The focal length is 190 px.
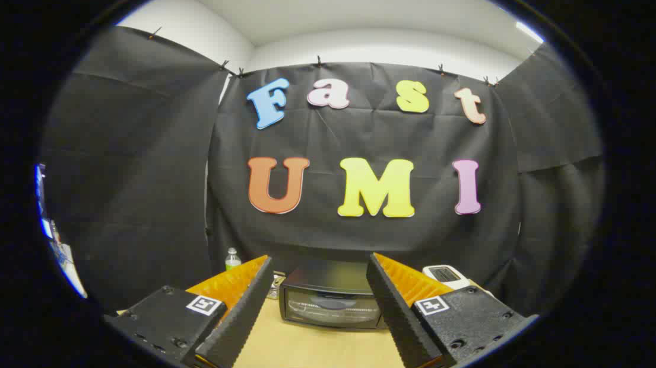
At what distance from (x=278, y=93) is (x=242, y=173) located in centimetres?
58.8

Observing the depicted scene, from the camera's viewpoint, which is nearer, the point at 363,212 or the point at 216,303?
the point at 216,303

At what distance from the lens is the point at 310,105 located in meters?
0.972

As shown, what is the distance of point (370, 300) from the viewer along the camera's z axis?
37.6 centimetres

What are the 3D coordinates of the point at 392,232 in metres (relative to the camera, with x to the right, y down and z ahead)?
(0.287, 0.246, 0.798)

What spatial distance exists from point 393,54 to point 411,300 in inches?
65.44

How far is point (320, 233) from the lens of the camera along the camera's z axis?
83.3 centimetres

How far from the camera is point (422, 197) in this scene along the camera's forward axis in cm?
81.6

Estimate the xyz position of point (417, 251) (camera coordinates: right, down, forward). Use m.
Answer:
(0.416, 0.358, 0.762)

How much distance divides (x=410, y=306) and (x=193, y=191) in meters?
1.040

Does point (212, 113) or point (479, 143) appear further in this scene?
point (212, 113)

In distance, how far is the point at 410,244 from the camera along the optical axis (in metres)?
0.771

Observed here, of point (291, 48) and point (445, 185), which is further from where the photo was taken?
point (291, 48)

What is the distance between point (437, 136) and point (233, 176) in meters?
1.103

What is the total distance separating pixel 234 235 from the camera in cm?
87.0

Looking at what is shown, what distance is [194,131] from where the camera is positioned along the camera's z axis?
31.55 inches

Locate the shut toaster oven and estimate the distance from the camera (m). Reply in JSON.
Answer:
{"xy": [330, 299], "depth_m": 0.391}

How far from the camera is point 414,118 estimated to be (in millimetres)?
892
